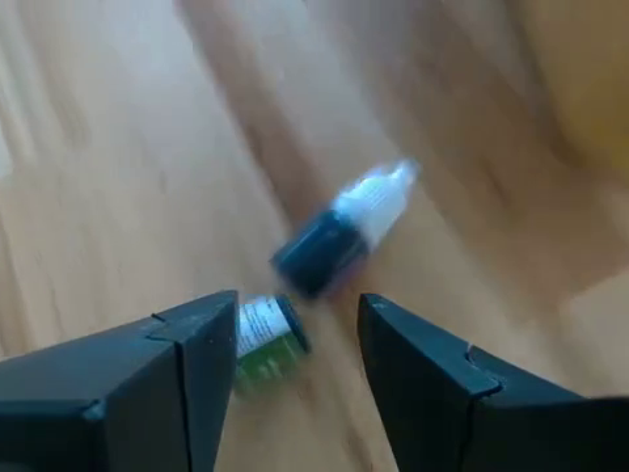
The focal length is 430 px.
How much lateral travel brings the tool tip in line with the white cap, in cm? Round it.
right 2 cm

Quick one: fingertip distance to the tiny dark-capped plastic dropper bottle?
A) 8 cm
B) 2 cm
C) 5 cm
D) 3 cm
B) 2 cm

